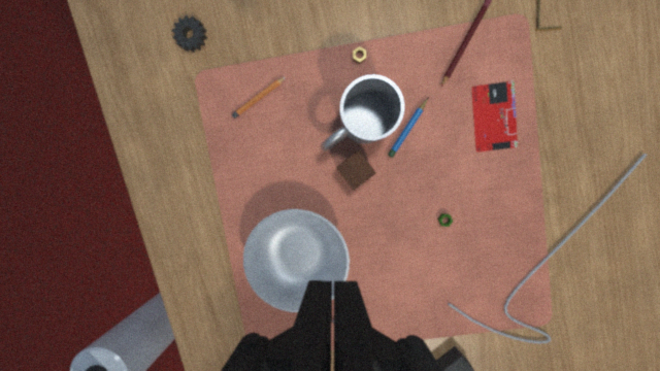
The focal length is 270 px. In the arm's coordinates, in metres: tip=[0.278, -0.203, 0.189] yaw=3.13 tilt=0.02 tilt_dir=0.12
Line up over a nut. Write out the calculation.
Nut: at (449, 220)
Spot straight below the gripper: (337, 201)
Error right in the image ≈ 0.151 m
Error up in the image ≈ -0.022 m
Image right, in the arm's axes = (cos(yaw), sin(yaw)) = (cos(3.13), sin(3.13)) = (-1.000, 0.012)
Image up, in the arm's axes = (-sin(yaw), cos(yaw)) = (-0.012, -1.000)
Move = error right · image right + error up · image up = 0.151 · (-1.000, 0.012) + (-0.022) · (-0.012, -1.000) = (-0.151, 0.024) m
Goal = tip + move = (0.278, -0.203) + (-0.151, 0.024) = (0.127, -0.179) m
Length of the move = √((-0.151)² + 0.024²) = 0.153 m
Lined up before the move (within 0.02 m)? 0.153 ≥ 0.02, so no
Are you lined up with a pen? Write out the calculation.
Pen: at (406, 129)
Spot straight below the gripper: (337, 201)
Error right in the image ≈ 0.089 m
Error up in the image ≈ 0.098 m
Image right, in the arm's axes = (cos(yaw), sin(yaw)) = (cos(3.13), sin(3.13)) = (-1.000, 0.012)
Image up, in the arm's axes = (-sin(yaw), cos(yaw)) = (-0.012, -1.000)
Move = error right · image right + error up · image up = 0.089 · (-1.000, 0.012) + 0.098 · (-0.012, -1.000) = (-0.090, -0.097) m
Goal = tip + move = (0.278, -0.203) + (-0.090, -0.097) = (0.188, -0.300) m
Length of the move = √((-0.090)² + (-0.097)²) = 0.132 m
Lined up (within 0.02 m)? 0.132 ≥ 0.02, so no
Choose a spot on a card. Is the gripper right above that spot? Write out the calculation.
Card: at (494, 116)
Spot straight below the gripper: (337, 201)
Error right in the image ≈ 0.204 m
Error up in the image ≈ 0.115 m
Image right, in the arm's axes = (cos(yaw), sin(yaw)) = (cos(3.13), sin(3.13)) = (-1.000, 0.012)
Image up, in the arm's axes = (-sin(yaw), cos(yaw)) = (-0.012, -1.000)
Move = error right · image right + error up · image up = 0.204 · (-1.000, 0.012) + 0.115 · (-0.012, -1.000) = (-0.205, -0.113) m
Goal = tip + move = (0.278, -0.203) + (-0.205, -0.113) = (0.073, -0.316) m
Length of the move = √((-0.205)² + (-0.113)²) = 0.234 m
Lined up (within 0.02 m)? 0.234 ≥ 0.02, so no
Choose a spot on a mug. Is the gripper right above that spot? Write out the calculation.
Mug: at (368, 111)
Spot straight below the gripper: (337, 201)
Error right in the image ≈ 0.040 m
Error up in the image ≈ 0.121 m
Image right, in the arm's axes = (cos(yaw), sin(yaw)) = (cos(3.13), sin(3.13)) = (-1.000, 0.012)
Image up, in the arm's axes = (-sin(yaw), cos(yaw)) = (-0.012, -1.000)
Move = error right · image right + error up · image up = 0.040 · (-1.000, 0.012) + 0.121 · (-0.012, -1.000) = (-0.041, -0.121) m
Goal = tip + move = (0.278, -0.203) + (-0.041, -0.121) = (0.237, -0.324) m
Length of the move = √((-0.041)² + (-0.121)²) = 0.128 m
Lined up (within 0.02 m)? 0.128 ≥ 0.02, so no
